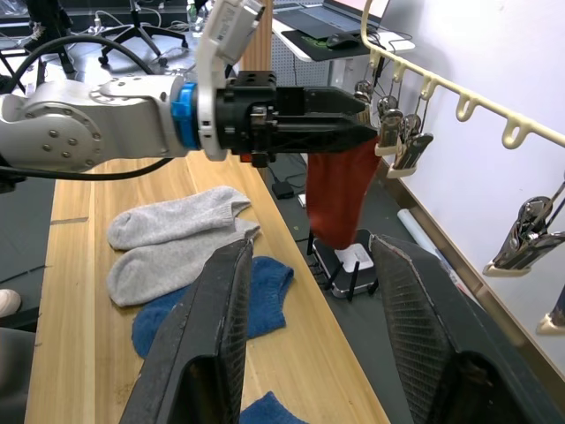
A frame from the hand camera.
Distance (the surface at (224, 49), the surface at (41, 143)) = 14.3 cm
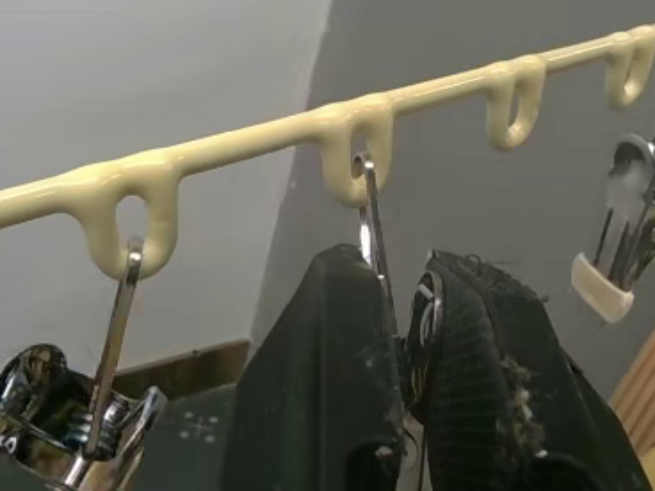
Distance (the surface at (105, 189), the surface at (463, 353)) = 5.2 cm
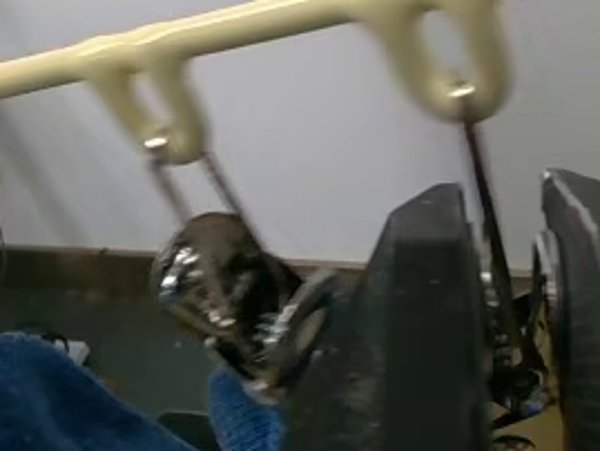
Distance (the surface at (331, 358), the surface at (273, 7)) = 5.2 cm
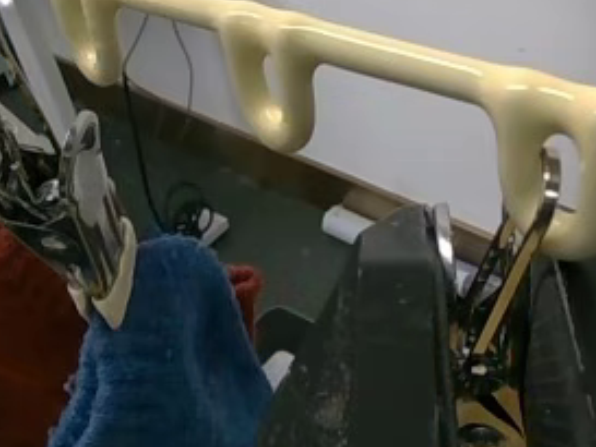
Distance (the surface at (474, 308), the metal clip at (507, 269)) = 0.6 cm
